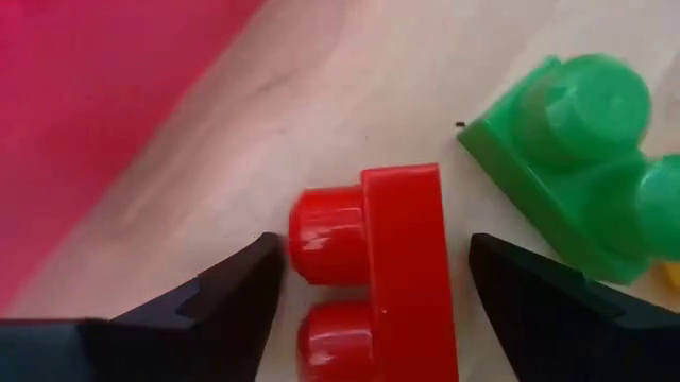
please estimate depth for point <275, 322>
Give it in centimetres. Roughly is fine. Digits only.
10
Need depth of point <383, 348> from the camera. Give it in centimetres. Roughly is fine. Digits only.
7
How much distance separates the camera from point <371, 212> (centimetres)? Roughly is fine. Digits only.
8
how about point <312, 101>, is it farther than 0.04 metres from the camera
Yes
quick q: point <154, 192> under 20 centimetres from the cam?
Yes
